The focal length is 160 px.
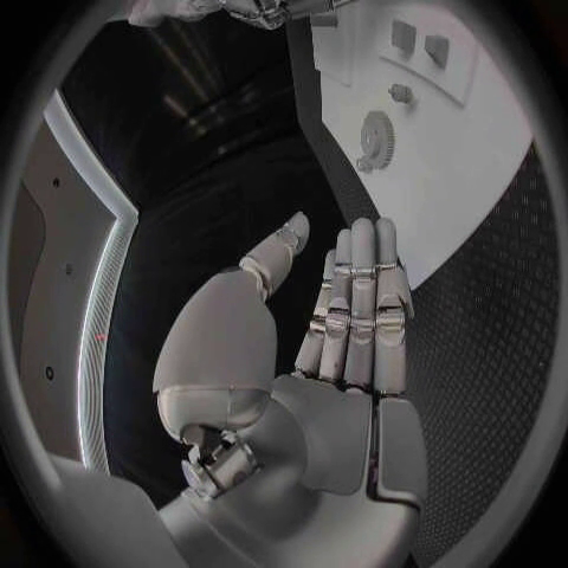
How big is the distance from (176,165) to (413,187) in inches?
76.99

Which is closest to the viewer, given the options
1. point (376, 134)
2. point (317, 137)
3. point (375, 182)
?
point (376, 134)

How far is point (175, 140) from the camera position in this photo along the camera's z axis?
1.058 m

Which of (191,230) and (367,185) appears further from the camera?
(191,230)

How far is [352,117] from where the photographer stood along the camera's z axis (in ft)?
0.616

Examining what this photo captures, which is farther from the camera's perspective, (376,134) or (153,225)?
(153,225)

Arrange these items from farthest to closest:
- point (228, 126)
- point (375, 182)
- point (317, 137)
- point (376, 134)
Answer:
point (228, 126)
point (317, 137)
point (375, 182)
point (376, 134)

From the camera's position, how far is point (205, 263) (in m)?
1.303

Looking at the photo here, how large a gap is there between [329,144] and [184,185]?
1.842 m

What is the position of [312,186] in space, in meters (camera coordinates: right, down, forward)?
(0.259, -0.751, 1.424)

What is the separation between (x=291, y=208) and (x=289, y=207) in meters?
0.026

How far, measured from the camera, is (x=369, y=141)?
0.493 ft

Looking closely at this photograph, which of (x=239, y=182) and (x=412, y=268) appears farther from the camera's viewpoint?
(x=239, y=182)

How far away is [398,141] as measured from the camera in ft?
0.402

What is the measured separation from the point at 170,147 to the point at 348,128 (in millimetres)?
1721

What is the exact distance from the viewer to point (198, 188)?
4.801ft

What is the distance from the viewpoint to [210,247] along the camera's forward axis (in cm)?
133.3

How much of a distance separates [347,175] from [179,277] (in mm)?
1475

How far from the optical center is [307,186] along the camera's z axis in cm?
142.6

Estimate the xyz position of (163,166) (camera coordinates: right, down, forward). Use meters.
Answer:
(-1.268, -0.978, 1.201)

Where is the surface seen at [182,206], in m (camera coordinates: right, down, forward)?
(-1.099, -0.660, 1.424)

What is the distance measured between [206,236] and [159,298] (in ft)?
2.144

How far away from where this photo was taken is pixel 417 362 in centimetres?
18.0
